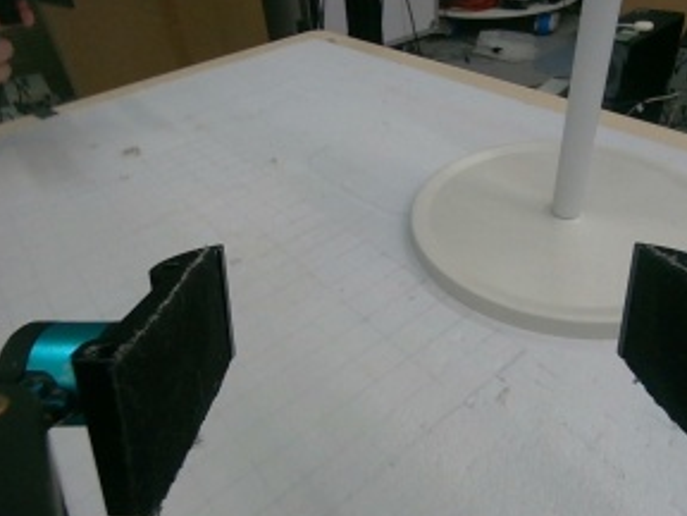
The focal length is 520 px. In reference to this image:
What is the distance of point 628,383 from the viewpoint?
0.24 m

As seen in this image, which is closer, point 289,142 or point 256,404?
point 256,404

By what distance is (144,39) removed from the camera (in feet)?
6.06

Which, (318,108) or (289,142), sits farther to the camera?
(318,108)

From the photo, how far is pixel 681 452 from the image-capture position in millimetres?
213

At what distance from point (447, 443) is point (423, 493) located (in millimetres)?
27

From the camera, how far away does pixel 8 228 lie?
1.432 ft

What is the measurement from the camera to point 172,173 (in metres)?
0.48

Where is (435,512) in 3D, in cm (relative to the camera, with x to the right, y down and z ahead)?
(3.8, 10.4, 21.0)

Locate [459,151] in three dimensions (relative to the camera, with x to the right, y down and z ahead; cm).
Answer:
(10.1, -9.2, 44.6)

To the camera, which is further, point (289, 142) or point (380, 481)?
point (289, 142)

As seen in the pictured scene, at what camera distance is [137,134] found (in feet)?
1.84

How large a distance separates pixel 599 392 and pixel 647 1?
2414mm

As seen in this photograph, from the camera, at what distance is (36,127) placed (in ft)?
2.01

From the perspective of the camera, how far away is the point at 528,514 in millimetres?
204

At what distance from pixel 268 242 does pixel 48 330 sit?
0.976 ft

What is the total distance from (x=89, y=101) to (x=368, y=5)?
0.99 metres

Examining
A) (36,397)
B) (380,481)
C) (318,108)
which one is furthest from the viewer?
(318,108)

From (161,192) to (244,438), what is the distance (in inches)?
10.69

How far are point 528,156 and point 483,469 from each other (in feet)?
0.88

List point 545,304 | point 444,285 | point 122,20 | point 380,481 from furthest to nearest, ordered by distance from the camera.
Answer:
1. point 122,20
2. point 444,285
3. point 545,304
4. point 380,481

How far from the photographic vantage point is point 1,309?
0.35 m

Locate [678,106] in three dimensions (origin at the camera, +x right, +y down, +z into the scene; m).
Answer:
(1.031, -0.466, 1.529)
